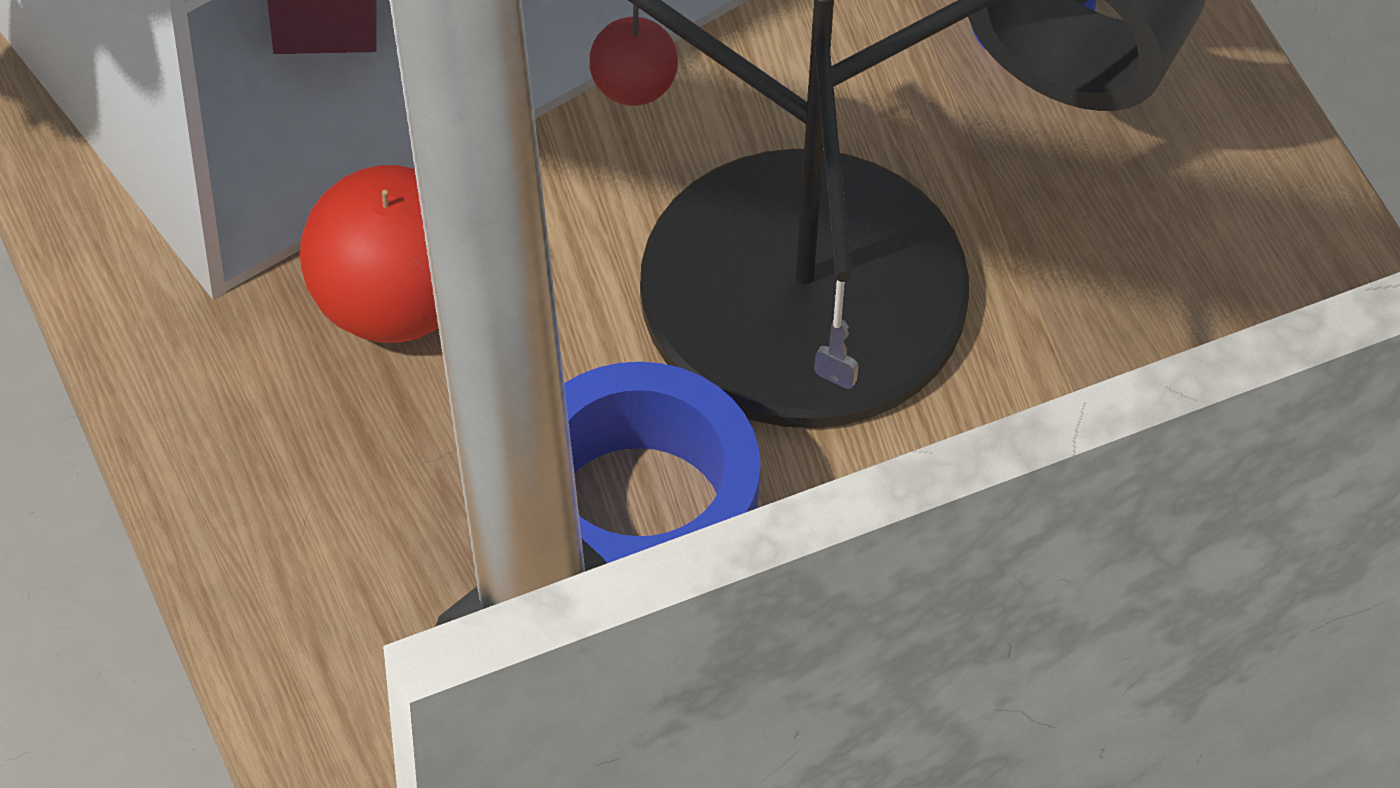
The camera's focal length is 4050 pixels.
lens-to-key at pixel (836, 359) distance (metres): 1.71
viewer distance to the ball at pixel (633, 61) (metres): 1.79
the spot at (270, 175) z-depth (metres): 1.91
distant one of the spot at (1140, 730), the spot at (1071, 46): spot at (1071, 46)
